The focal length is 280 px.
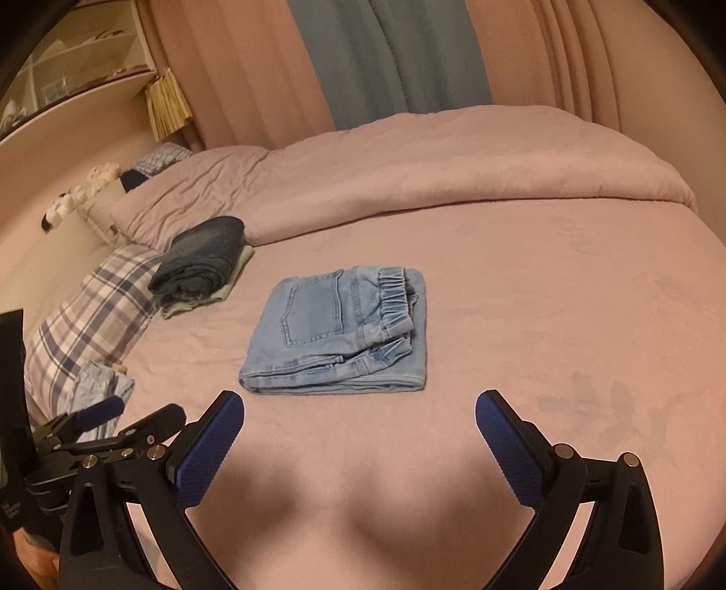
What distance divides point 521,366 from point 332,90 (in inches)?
52.34

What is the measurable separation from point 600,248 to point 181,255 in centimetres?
80.8

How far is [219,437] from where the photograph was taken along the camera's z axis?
85 millimetres

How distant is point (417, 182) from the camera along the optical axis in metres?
0.511

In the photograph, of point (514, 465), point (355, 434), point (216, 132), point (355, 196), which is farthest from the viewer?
point (216, 132)

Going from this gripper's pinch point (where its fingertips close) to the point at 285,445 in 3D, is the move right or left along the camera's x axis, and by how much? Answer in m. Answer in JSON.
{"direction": "left", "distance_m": 0.083}

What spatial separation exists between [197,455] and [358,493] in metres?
0.185

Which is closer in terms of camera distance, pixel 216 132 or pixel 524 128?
pixel 524 128

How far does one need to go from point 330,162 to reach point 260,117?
683mm

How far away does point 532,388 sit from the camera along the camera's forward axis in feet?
0.732

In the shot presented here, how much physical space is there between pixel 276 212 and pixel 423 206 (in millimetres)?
342

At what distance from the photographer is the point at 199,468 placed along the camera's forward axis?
0.224 ft

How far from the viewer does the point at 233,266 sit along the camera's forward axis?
581 millimetres

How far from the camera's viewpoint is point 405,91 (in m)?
0.958

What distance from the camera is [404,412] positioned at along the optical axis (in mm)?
255

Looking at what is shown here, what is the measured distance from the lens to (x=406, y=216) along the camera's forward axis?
21.10 inches

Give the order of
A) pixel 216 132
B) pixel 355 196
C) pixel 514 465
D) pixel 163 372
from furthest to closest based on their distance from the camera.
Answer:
1. pixel 216 132
2. pixel 355 196
3. pixel 163 372
4. pixel 514 465

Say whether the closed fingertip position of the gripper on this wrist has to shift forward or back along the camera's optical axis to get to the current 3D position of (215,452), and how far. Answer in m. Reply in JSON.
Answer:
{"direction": "back", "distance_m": 0.050}

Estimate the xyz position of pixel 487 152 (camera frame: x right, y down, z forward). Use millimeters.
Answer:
(268, -339, 495)

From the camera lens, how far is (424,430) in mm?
234

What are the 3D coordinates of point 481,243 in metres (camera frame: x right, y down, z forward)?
(0.186, -0.104, 0.406)

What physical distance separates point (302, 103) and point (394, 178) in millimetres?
940

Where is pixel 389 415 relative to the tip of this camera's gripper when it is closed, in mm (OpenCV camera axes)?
(24, 66, 128)

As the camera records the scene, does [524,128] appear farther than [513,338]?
Yes

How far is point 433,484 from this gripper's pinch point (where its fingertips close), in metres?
0.138

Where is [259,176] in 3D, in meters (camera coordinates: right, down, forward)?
(-0.403, -0.517, 0.953)

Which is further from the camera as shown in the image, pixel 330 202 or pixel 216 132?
pixel 216 132
